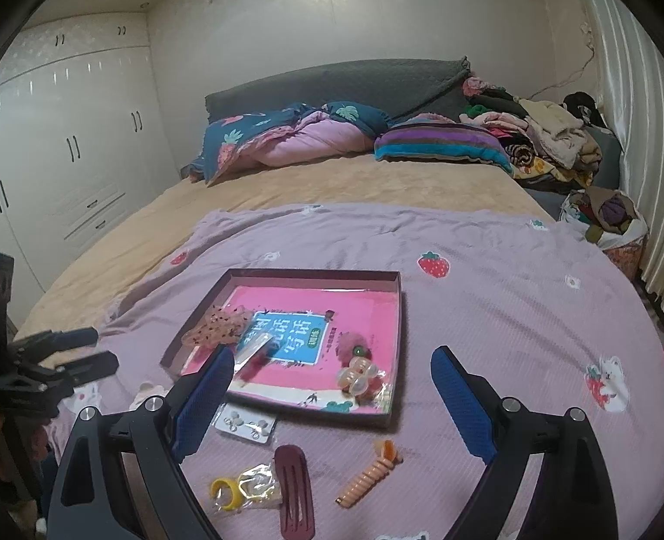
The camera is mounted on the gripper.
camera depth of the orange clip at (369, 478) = 19 centimetres.
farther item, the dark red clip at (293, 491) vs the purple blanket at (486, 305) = The purple blanket.
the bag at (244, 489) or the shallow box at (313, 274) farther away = The shallow box.
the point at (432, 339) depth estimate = 32 centimetres.
